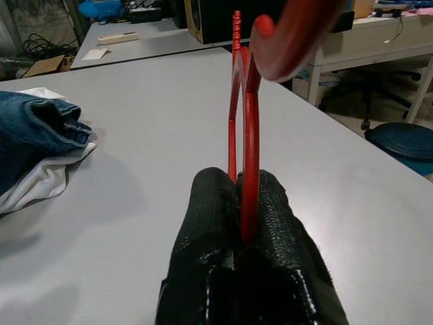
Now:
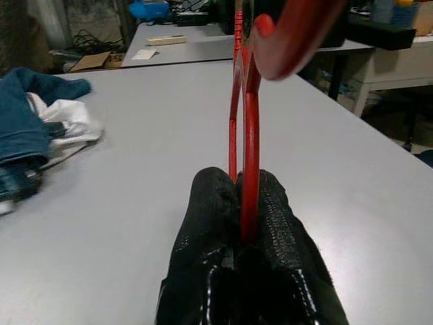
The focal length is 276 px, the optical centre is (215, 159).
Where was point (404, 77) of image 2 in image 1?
[351, 57]
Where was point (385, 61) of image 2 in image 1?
[331, 43]
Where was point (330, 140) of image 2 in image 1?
[271, 120]
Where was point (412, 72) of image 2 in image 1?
[357, 52]
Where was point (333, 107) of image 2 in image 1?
[276, 89]
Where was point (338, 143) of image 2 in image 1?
[278, 122]
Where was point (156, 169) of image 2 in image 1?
[103, 164]
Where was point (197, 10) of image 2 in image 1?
[150, 6]
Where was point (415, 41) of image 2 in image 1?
[355, 23]
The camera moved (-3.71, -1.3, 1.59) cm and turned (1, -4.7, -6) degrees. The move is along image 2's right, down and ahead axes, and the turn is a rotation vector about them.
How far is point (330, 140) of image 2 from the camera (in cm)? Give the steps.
Match in image 1: (271, 120)
Lens distortion: small
Without the rotation = (271, 120) rotated by (-1, 4.7, 6) degrees = (298, 132)
Parallax in x = 298 - 330 = -32 px
Pixels from centre = 298 - 215 = 83 px
Depth = (focal length * move right - pixels from centre * move ahead) / parallax = (276 * (-3.71) - 83 * 1.59) / (-32) = (-1023.96 - 131.97) / (-32) = -1155.93 / (-32) = 36.1 cm
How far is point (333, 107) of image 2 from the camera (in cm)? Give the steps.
Match in image 1: (276, 89)
Lens distortion: small
Without the rotation = (276, 89) rotated by (-1, 4.7, 6) degrees = (307, 101)
Parallax in x = 307 - 333 = -26 px
Pixels from centre = 307 - 215 = 92 px
Depth = (focal length * move right - pixels from centre * move ahead) / parallax = (276 * (-3.71) - 92 * 1.59) / (-26) = (-1023.96 - 146.28) / (-26) = -1170.24 / (-26) = 45.0 cm
